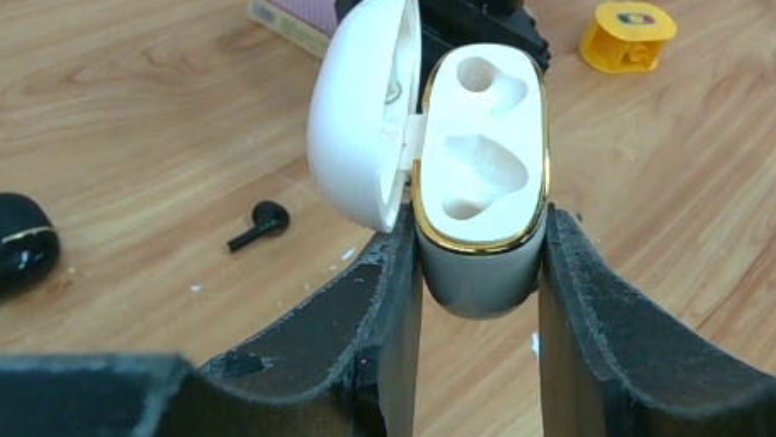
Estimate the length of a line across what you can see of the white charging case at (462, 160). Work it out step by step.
Actual span ≈ 4.6 cm
Endpoints: (332, 39), (543, 235)
Apparent span = sqrt((543 - 332)^2 + (235 - 39)^2) = 288 px
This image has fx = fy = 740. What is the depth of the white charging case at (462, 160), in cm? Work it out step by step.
Distance from the camera = focal length * actual span / apparent span = 740 * 4.6 / 288 = 11.8 cm
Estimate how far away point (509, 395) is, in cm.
33.3
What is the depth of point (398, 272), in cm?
10.9
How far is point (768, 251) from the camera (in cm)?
44.1
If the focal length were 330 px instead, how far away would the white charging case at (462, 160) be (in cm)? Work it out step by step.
Distance from the camera = focal length * actual span / apparent span = 330 * 4.6 / 288 = 5.3 cm
